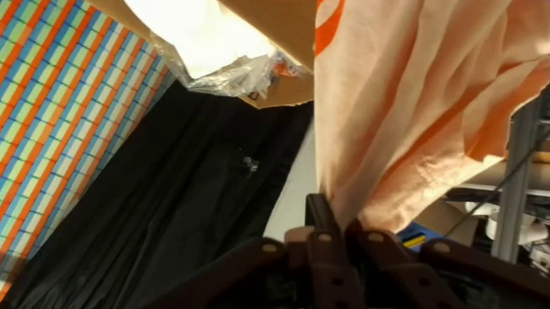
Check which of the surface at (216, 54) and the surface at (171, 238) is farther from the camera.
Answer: the surface at (171, 238)
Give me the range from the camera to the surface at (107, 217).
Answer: 103.9 cm
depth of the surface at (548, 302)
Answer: 9.9 cm
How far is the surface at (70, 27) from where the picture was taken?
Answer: 90.3 cm
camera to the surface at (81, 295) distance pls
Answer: 99.3 cm
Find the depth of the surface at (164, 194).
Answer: 112.5 cm
